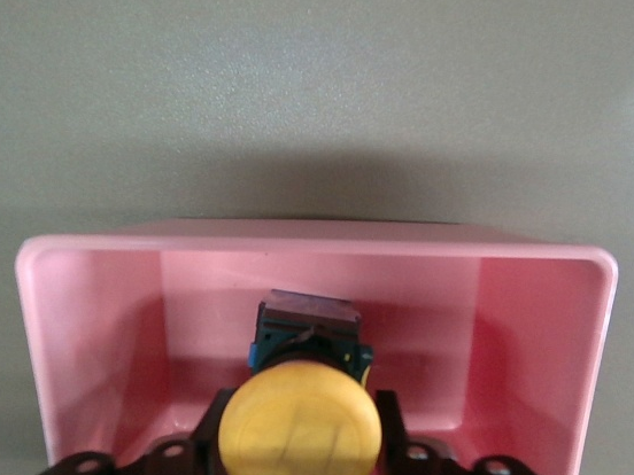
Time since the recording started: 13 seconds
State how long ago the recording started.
13 seconds
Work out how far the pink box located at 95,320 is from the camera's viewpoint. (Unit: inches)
5.1 in
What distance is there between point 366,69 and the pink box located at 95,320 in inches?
4.8 in
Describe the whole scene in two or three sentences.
An open pink plastic box sits against a plain grey surface. A round yellow button with a dark body behind it is in front of the box's interior, between the black parts of a gripper. Soft shadows fall inside the box and on the surface above it.
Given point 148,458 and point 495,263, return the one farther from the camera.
point 495,263
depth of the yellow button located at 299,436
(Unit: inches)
4.2 in
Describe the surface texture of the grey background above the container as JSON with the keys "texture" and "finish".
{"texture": "fine speckled grain", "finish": "slightly shiny"}
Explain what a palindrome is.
A palindrome is a word or phrase that reads the same forwards and backwards.
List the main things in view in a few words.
Pink box, yellow round button, black gripper, grey surface
